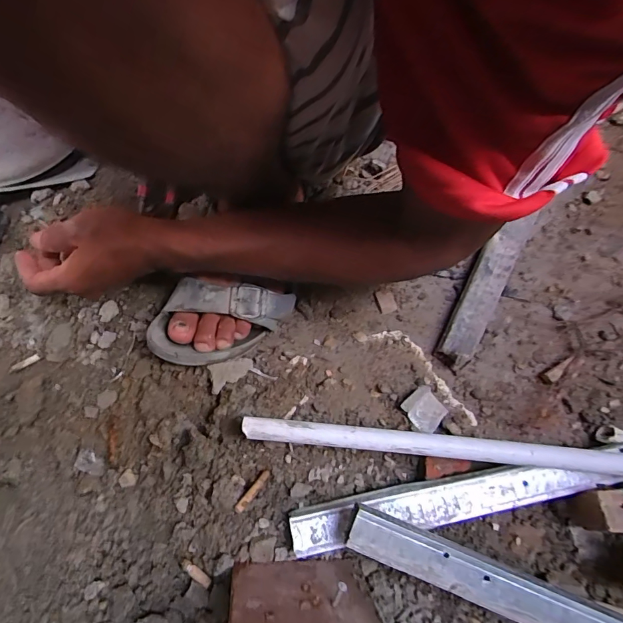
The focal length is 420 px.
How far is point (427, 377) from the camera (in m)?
0.420
